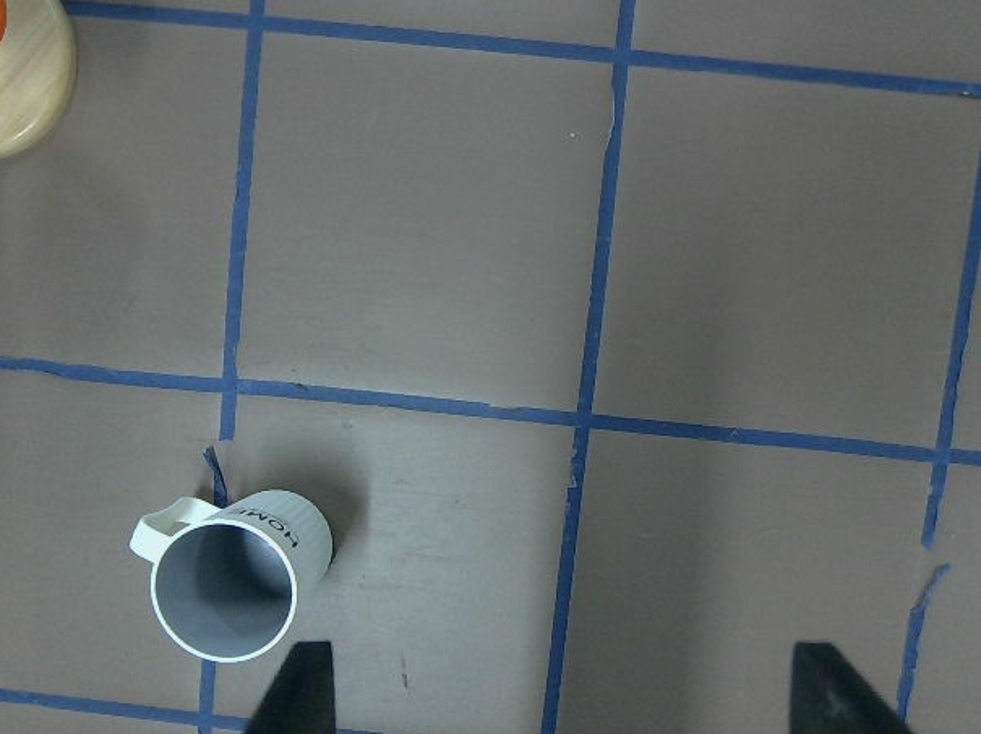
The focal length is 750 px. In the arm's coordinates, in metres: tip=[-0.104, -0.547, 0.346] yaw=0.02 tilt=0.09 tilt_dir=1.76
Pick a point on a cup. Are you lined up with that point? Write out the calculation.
Cup: at (232, 567)
Going straight down, the gripper lands at: (530, 462)
Offset right in the picture ≈ -0.203 m
Offset up in the picture ≈ -0.068 m
Picture right, in the arm's axes = (cos(yaw), sin(yaw)) = (cos(0.02), sin(0.02)) = (1.000, 0.020)
Picture up, in the arm's axes = (-sin(yaw), cos(yaw)) = (-0.020, 1.000)
Move = offset right × picture right + offset up × picture up = -0.203 × (1.000, 0.020) + (-0.068) × (-0.020, 1.000) = (-0.202, -0.072) m
Target = tip + move = (-0.104, -0.547) + (-0.202, -0.072) = (-0.306, -0.619) m
Length of the move = √((-0.202)² + (-0.072)²) = 0.214 m
Lined up (within 0.02 m)? 0.214 ≥ 0.02, so no
